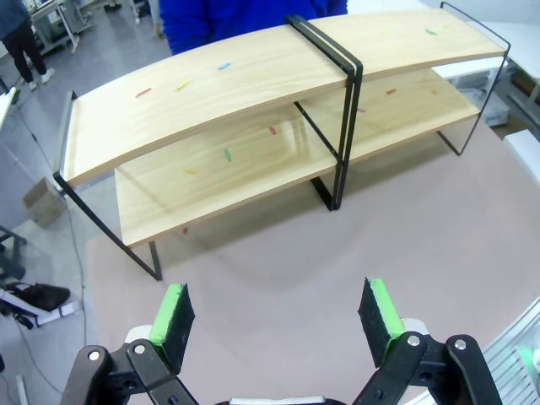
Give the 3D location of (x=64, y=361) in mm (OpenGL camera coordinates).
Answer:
(-1131, -851, -1263)

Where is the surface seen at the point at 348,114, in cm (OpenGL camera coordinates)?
(11.7, 13.7, -43.0)

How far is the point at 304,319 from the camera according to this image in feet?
1.813

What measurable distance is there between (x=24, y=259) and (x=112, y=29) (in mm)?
3420

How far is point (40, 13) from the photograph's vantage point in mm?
2668

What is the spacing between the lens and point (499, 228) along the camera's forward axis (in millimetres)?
600

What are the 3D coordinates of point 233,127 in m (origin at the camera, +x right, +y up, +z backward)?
(-0.074, 0.161, -0.607)

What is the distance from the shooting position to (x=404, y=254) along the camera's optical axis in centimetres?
59.9

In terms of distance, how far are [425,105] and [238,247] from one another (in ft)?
1.699

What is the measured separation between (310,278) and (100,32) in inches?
181.46

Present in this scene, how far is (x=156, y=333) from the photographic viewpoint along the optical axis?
9.9 centimetres

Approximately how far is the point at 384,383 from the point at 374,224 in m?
0.601

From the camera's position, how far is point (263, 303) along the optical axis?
1.886 feet

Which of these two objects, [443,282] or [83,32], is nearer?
[443,282]

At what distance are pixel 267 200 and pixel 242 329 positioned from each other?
0.954 feet

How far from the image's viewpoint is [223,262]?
2.051ft

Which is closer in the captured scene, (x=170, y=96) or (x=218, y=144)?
(x=170, y=96)

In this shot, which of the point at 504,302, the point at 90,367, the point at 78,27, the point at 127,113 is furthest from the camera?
the point at 78,27

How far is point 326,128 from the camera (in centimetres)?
58.0

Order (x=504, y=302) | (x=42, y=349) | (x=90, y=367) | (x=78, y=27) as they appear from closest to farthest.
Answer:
1. (x=90, y=367)
2. (x=504, y=302)
3. (x=42, y=349)
4. (x=78, y=27)

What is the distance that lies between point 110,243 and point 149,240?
257 millimetres

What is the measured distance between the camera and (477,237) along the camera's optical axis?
59.7 cm

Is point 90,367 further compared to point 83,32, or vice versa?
point 83,32
